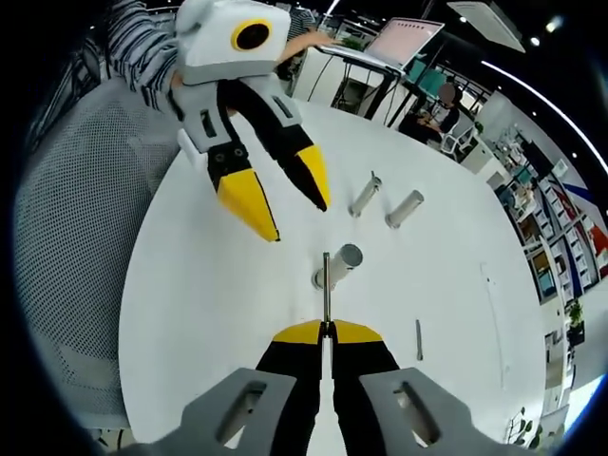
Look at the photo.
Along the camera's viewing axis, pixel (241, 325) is 154 millimeters out.
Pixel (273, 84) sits 130 millimeters from the camera.
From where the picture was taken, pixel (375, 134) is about 455 millimeters away.
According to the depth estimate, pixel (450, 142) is 1917 millimeters from the camera.
